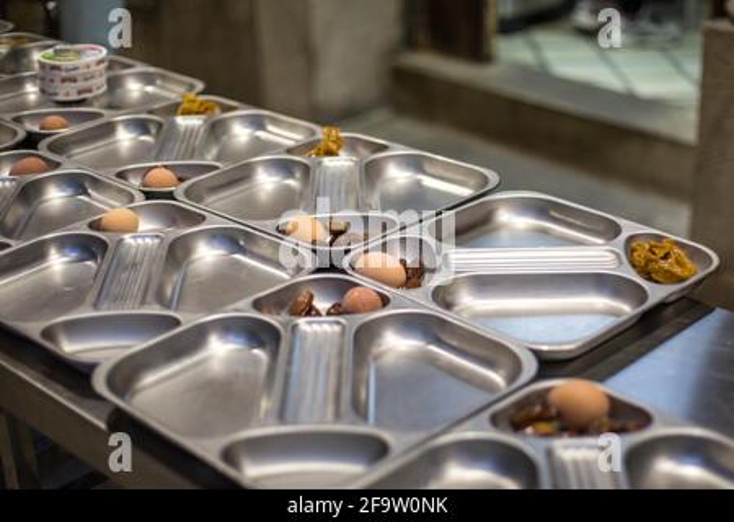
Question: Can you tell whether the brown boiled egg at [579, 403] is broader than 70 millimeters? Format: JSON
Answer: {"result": false}

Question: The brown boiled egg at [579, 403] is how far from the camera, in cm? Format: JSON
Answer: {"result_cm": 139.0}

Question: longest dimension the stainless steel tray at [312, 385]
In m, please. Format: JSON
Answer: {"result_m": 0.374}

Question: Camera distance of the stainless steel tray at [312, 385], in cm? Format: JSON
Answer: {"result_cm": 145.7}

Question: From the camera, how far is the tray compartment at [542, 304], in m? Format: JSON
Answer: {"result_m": 1.620}

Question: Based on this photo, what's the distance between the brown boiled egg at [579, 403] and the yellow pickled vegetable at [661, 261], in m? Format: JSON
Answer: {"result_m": 0.268}

